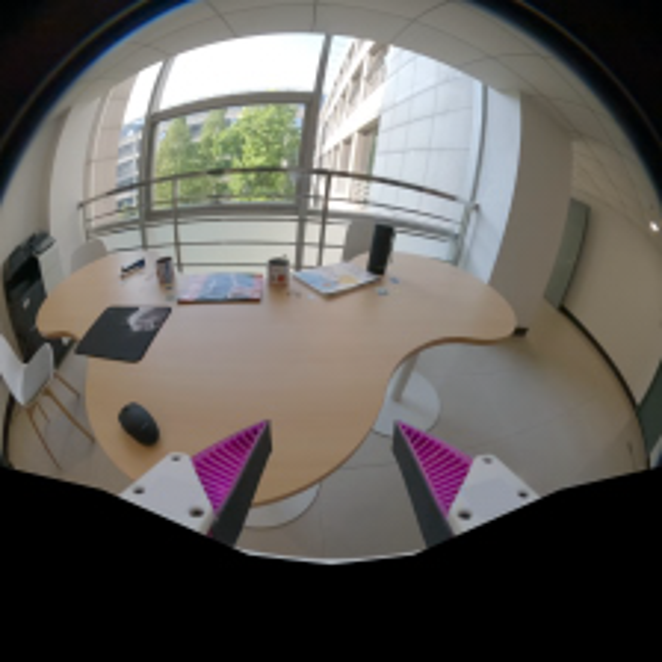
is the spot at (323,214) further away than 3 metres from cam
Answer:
No.
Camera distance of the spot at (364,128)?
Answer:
1.70 metres.
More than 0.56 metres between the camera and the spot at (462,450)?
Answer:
Yes.
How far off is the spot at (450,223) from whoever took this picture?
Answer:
2.15 metres.
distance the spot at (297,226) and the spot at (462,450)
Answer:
2.03 metres.
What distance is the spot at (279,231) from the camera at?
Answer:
2.06 metres.
